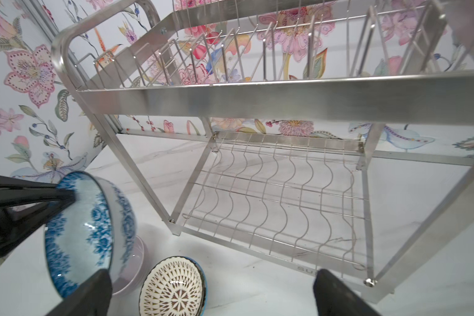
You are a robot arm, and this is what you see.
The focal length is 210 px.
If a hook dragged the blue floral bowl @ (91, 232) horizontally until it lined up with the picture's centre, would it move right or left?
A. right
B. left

A

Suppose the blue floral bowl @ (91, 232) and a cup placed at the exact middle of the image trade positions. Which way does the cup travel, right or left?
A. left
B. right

A

